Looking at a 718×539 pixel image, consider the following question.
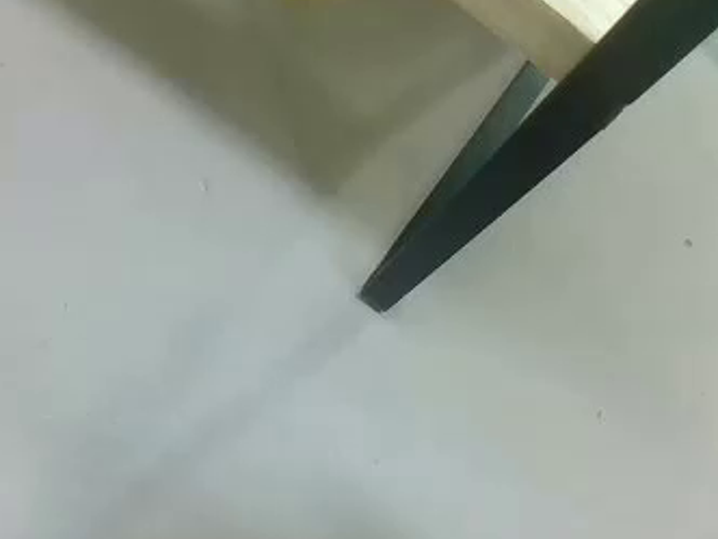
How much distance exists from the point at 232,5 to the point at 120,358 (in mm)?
135

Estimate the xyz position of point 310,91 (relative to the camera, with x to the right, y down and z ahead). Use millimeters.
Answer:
(-16, -63, 274)

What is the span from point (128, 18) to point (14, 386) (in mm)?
139

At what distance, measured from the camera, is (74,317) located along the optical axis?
0.242m

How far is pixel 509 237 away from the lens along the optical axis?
10.63 inches

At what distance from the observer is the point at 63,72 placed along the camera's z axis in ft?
0.865

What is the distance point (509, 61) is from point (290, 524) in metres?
0.184

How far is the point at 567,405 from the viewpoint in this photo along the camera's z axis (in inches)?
10.12

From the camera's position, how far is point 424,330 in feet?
0.842

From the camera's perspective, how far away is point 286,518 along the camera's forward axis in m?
0.235

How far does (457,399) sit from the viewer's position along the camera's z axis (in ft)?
0.828

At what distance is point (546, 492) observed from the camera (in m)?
0.249

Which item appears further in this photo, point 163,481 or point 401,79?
point 401,79

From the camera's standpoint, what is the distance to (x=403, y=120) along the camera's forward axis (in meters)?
0.276

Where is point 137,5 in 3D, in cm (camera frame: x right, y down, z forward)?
(-7.9, -9.9, 27.5)

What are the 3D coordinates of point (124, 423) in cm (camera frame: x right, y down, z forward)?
(-7.3, 4.8, 23.6)

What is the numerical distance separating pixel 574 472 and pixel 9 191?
0.213m

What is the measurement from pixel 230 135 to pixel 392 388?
0.101 m

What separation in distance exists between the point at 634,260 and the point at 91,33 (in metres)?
0.212
